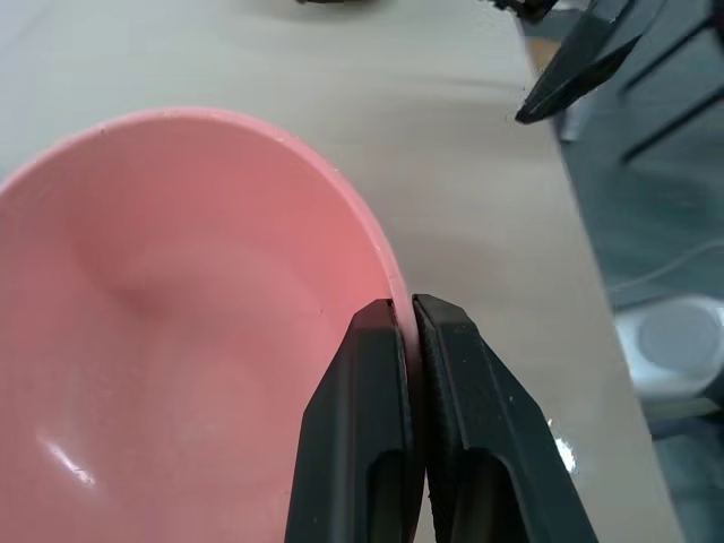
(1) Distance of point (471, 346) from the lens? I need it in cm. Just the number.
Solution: 7.1
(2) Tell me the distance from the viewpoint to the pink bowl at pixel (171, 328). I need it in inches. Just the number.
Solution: 5.7
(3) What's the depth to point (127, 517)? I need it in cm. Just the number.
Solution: 12.8
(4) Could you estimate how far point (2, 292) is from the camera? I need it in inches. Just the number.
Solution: 4.9
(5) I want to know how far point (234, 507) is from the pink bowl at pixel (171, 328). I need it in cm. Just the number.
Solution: 5.8
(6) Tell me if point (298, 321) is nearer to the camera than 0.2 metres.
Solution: Yep
